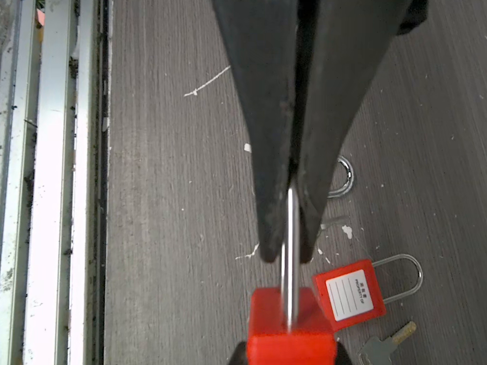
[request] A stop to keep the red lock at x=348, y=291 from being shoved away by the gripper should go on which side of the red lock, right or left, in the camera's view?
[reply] right
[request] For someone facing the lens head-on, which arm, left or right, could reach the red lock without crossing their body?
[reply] left
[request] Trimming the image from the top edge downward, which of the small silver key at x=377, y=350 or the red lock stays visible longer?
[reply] the small silver key
